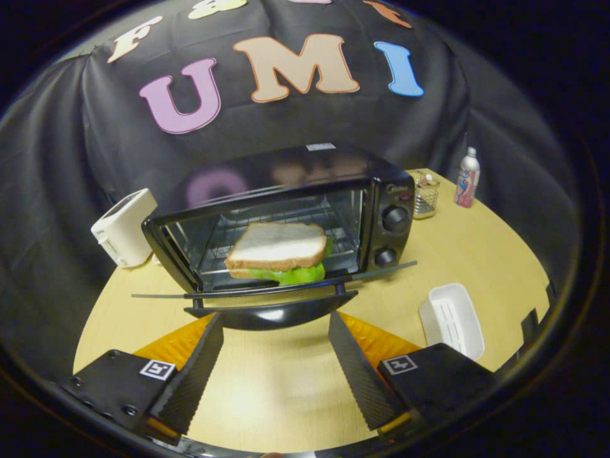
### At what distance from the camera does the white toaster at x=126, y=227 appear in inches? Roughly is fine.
About 15 inches from the camera.

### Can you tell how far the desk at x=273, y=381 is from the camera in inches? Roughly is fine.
Looks like 8 inches.

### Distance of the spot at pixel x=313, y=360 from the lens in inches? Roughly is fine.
The depth is 9 inches.

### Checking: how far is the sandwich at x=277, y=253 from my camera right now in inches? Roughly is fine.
Roughly 10 inches from the viewpoint.

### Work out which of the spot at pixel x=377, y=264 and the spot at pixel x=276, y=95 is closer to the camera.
The spot at pixel x=377, y=264 is nearer.

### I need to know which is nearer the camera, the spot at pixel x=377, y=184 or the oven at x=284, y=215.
The closer one is the spot at pixel x=377, y=184.

